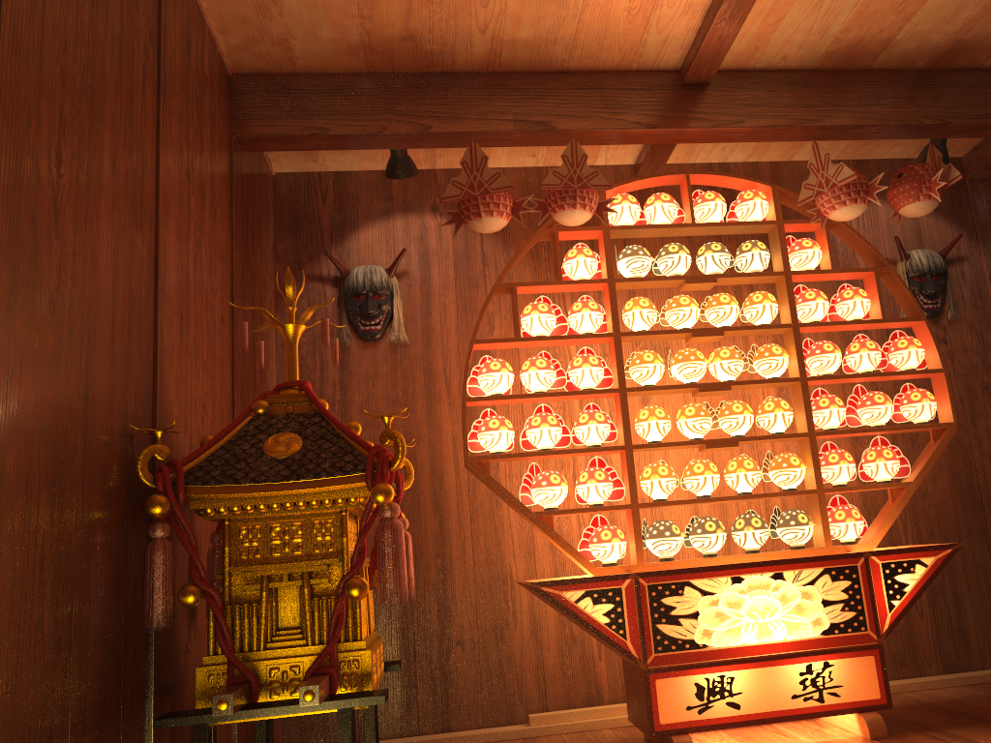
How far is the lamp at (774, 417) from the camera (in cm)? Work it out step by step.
Endpoints: (755, 415), (793, 415)
Actual size: about 15.1 cm
Apparent size = 793 - 755 = 38 px
Focal length: about 860 px
Distance from the camera = focal length * actual size / apparent size = 860 * 15.1 / 38 = 341.7 cm
